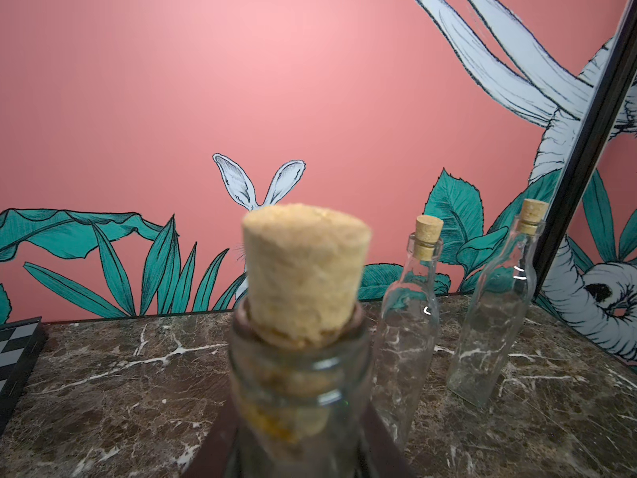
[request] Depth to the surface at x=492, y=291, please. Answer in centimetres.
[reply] 34.9 centimetres
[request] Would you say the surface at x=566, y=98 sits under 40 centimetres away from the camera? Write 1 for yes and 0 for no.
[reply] 0
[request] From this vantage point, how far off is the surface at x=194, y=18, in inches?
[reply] 14.8 inches
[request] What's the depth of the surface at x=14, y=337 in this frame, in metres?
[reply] 0.376 metres
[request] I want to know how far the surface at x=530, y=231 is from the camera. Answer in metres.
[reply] 0.327 metres
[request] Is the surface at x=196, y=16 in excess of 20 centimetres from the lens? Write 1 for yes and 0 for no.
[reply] 1
